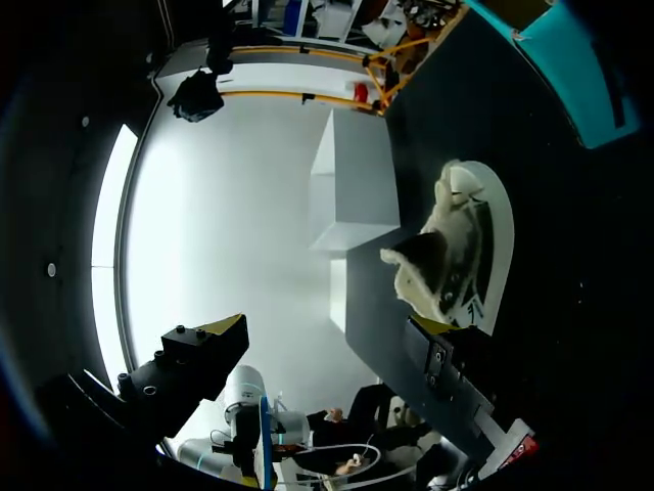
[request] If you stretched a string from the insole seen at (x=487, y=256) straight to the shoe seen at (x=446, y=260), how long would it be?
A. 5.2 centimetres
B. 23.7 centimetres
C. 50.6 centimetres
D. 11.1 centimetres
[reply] A
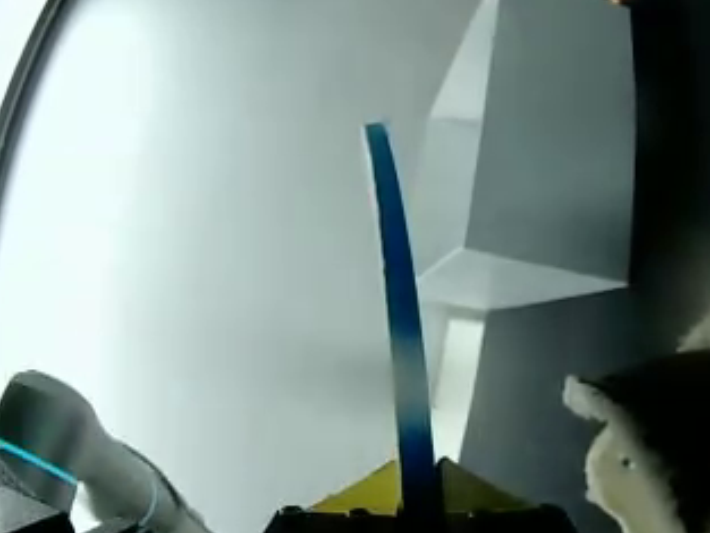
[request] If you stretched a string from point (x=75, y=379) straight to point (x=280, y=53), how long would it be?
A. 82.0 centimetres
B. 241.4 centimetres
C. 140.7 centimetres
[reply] C
